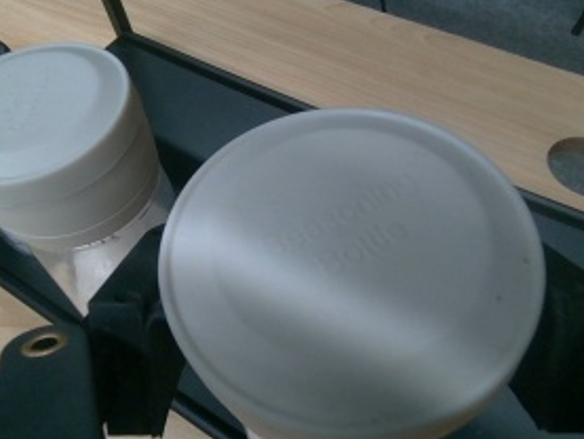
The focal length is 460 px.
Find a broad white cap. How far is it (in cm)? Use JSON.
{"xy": [41, 146], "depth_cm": 11.6}
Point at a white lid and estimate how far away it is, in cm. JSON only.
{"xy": [353, 262], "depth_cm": 6.5}
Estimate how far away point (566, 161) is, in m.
0.301
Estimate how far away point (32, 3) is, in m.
0.409
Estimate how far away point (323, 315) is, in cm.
6.1
